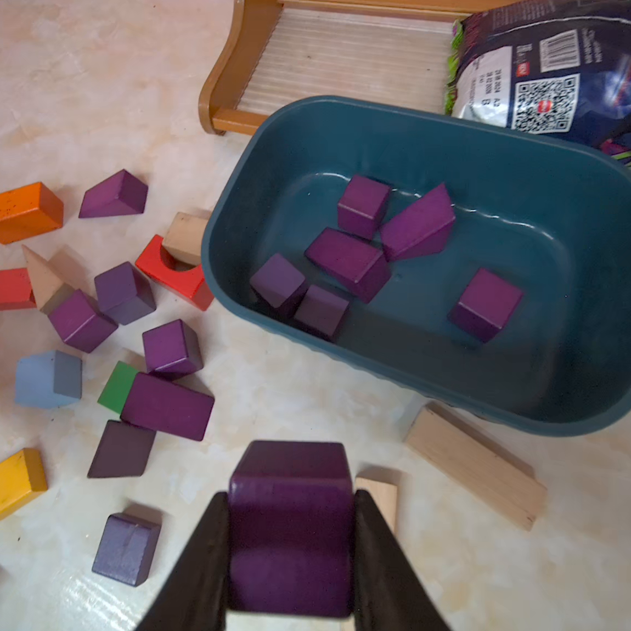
Question: Imagine walking toward the camera from a point far beyond both objects along its line of sight. Which would you reach second, the plain wood block at column 509, row 489 or the purple cube at column 289, row 483?
Answer: The purple cube

Question: From the camera's viewpoint, should the purple cube at column 289, row 483 be moved left or right to close the sideways gap to the plain wood block at column 509, row 489?
Answer: Right

Question: If pixel size alone were used to judge real size, would that method underestimate or overestimate the purple brick at column 351, row 261 relative to the purple cube at column 289, row 483?
Answer: Underestimate

Question: On a mirror-reversed display of this view, which side of the plain wood block at column 509, row 489 would the purple cube at column 289, row 483 show up on, right or left?
Answer: Right

